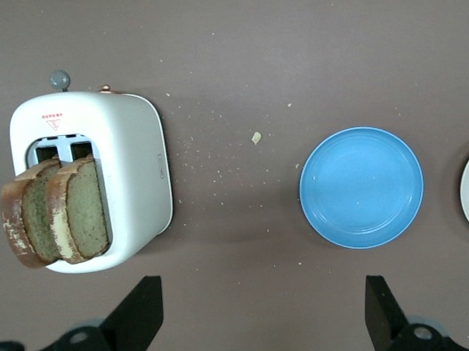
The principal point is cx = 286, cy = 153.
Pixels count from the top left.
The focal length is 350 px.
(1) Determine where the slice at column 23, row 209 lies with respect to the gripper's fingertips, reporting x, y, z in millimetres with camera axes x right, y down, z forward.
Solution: (-253, -6, 177)
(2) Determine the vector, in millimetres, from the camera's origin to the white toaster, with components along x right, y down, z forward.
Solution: (-206, -31, 407)
